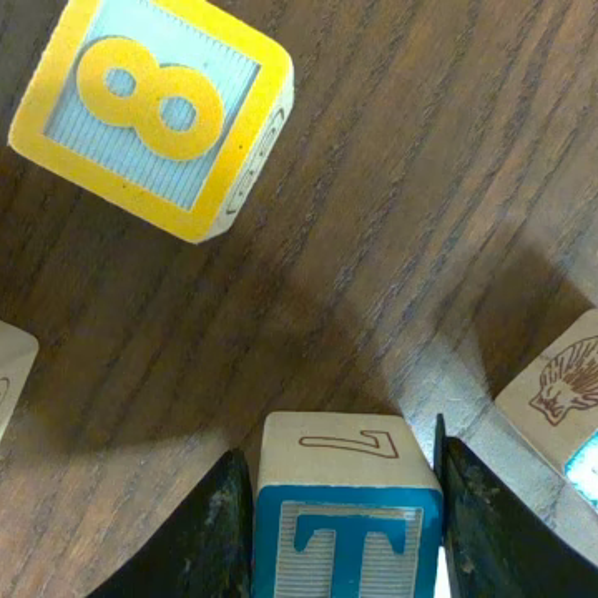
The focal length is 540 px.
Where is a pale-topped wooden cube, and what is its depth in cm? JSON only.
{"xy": [348, 509], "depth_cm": 8.3}
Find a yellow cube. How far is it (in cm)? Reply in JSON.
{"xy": [160, 97], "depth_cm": 7.4}
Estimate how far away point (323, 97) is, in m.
0.104
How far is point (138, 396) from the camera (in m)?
0.111
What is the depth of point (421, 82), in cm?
10.5
